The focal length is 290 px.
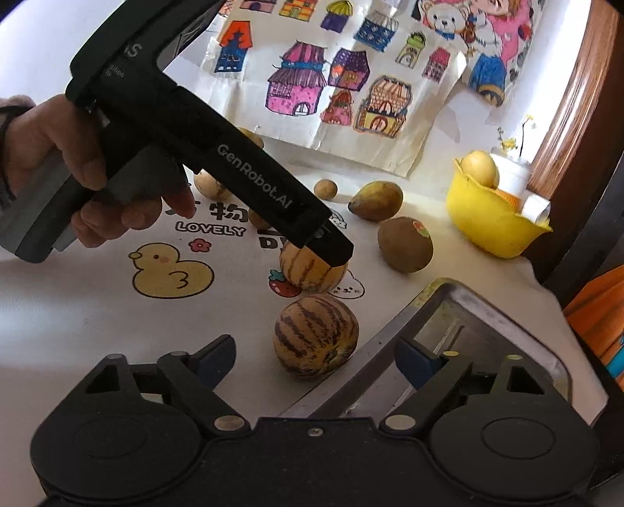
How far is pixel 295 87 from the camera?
1.137 ft

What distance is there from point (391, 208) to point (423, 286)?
0.110m

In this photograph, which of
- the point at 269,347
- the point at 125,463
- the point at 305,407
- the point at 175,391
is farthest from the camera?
the point at 269,347

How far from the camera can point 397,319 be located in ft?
0.731

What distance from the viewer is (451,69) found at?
0.351 m

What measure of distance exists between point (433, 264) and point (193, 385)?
12.52 inches

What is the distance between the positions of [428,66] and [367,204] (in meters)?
0.262

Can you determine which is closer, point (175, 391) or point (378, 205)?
point (175, 391)

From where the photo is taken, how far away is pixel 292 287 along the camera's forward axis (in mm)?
232

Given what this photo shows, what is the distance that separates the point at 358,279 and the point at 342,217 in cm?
11.0

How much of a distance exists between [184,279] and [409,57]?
0.424m

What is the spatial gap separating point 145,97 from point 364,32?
362 millimetres

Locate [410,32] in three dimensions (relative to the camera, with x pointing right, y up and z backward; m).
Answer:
(0.139, 0.344, -0.304)

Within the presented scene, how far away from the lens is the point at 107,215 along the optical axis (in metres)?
0.117

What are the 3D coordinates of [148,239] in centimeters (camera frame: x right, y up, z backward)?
(-14.1, 2.5, -21.7)

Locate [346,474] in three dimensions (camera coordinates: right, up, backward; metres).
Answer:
(0.005, -0.036, -0.042)

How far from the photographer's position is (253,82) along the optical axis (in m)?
0.330

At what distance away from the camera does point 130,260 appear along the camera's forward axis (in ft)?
0.634

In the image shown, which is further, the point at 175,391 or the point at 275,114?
the point at 275,114

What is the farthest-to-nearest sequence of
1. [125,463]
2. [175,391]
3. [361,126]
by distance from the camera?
[361,126], [175,391], [125,463]

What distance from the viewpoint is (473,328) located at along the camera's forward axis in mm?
259

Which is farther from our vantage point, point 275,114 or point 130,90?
point 275,114

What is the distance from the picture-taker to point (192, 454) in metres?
0.043
